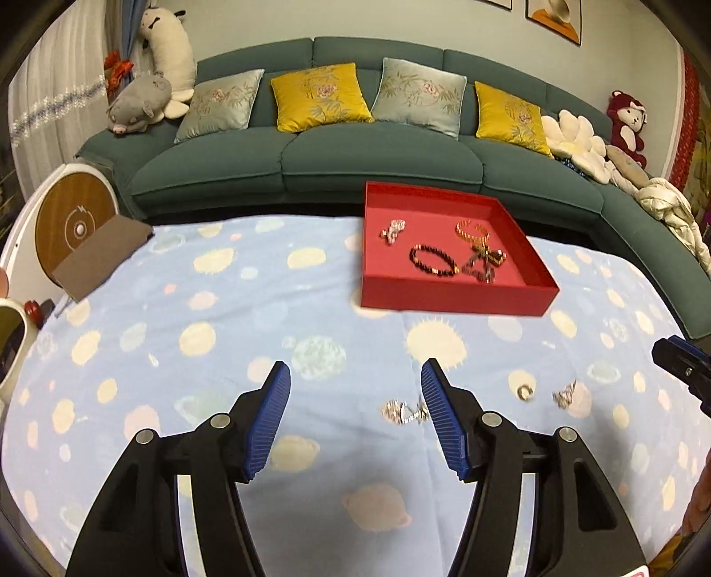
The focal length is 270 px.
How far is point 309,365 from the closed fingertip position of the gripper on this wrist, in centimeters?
12.9

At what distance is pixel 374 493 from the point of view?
0.555 ft

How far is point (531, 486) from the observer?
6.30 inches

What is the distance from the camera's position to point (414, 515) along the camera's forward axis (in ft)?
0.51

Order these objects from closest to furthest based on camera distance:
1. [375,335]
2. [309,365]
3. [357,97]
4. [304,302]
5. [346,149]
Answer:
1. [309,365]
2. [375,335]
3. [304,302]
4. [346,149]
5. [357,97]

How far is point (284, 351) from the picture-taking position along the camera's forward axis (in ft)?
0.85

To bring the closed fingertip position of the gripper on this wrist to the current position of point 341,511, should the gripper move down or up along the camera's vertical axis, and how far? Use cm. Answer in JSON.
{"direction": "down", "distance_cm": 12.2}

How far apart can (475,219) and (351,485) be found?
460 millimetres

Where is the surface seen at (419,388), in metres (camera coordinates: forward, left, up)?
(0.236, -0.056, -0.081)

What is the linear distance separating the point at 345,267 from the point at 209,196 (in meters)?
0.81

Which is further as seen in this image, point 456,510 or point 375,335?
point 375,335

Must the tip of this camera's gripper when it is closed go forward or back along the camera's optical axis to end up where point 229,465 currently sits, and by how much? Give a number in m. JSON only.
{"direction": "back", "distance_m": 0.071}

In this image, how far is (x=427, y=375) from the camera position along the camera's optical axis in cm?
11.4

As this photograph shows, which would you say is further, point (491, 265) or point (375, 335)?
point (491, 265)

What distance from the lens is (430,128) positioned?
3.385 ft

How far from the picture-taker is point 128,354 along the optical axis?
0.23m

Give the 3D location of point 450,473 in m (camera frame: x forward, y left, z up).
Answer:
(0.179, -0.074, -0.140)

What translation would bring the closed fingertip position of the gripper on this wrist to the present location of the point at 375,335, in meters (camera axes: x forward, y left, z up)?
(0.146, -0.019, -0.002)

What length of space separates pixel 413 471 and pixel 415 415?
1.99 inches

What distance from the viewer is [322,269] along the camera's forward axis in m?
0.34

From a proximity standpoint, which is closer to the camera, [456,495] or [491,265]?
[456,495]

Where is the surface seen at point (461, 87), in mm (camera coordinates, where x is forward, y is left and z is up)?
(976, -508, 1025)

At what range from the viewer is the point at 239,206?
1037mm

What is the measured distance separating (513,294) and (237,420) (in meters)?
0.29

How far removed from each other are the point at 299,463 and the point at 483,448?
6.55 inches

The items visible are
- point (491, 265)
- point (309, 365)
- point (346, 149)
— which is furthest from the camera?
point (346, 149)

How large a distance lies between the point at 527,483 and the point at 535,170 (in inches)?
43.35
